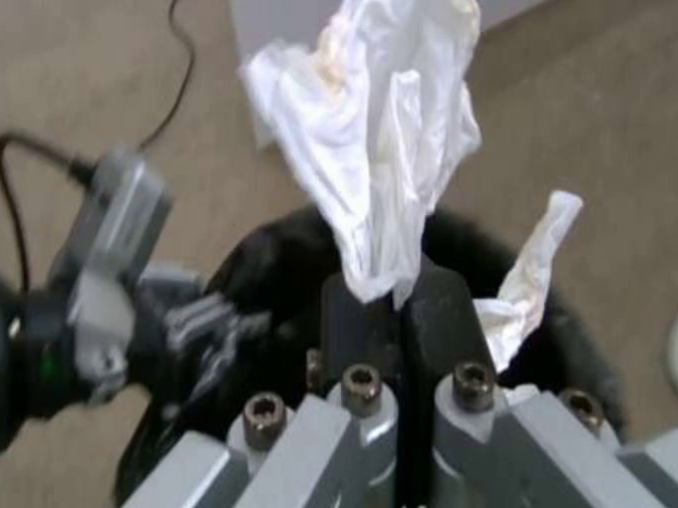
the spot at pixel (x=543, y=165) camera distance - 35.2 inches
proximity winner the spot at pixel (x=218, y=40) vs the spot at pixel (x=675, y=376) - the spot at pixel (x=675, y=376)
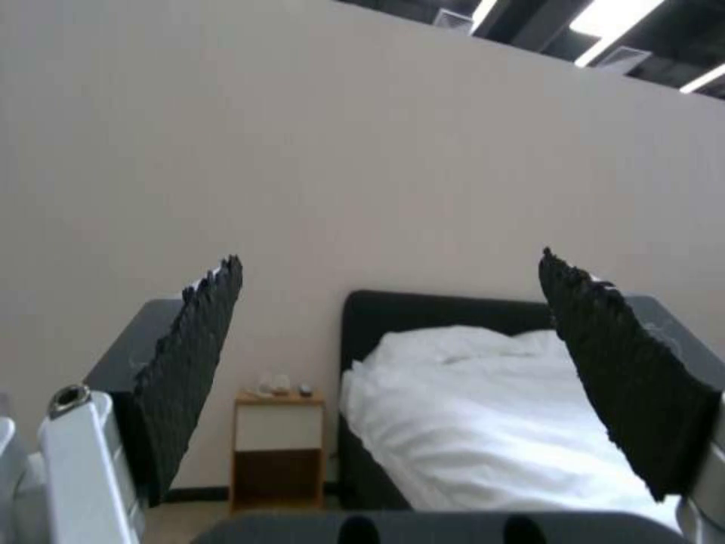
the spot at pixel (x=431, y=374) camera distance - 55.5 inches
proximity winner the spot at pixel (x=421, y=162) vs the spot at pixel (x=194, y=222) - the spot at pixel (x=194, y=222)
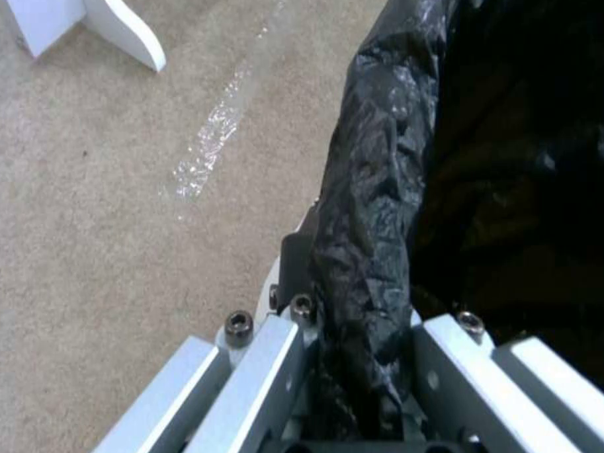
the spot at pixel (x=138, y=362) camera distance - 15.0 inches
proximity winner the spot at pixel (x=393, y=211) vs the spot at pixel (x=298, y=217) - the spot at pixel (x=393, y=211)
